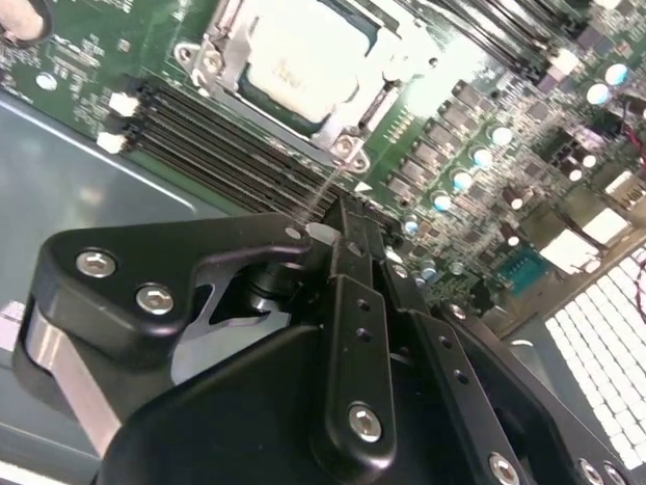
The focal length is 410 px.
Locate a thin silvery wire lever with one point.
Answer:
(327, 183)

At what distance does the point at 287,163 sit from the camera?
20.6 cm

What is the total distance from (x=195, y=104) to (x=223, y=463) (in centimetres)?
17.3

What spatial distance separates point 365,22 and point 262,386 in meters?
0.15

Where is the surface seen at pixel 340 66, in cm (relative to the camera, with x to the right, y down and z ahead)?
(0.7, -7.5, 17.4)

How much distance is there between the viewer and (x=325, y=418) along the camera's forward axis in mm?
61

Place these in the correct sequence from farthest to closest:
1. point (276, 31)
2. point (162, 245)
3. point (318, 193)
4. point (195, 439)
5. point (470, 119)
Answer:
point (318, 193)
point (470, 119)
point (276, 31)
point (162, 245)
point (195, 439)

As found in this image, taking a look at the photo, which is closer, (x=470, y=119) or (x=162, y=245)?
(x=162, y=245)

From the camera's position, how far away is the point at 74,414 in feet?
0.24

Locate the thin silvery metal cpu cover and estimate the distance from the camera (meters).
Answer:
(327, 126), 0.189 meters

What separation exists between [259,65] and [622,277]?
7.22 inches

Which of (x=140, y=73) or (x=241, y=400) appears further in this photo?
(x=140, y=73)

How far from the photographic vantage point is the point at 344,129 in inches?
7.57

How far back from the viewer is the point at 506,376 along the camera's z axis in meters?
0.10

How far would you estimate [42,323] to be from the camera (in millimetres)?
69

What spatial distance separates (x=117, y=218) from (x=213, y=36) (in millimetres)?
93

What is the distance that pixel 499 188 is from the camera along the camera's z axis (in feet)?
0.68

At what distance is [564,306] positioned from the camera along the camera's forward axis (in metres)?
0.20

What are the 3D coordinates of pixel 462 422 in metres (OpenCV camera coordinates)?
(0.024, 0.031, 0.070)

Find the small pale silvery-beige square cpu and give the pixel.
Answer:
[299, 64]
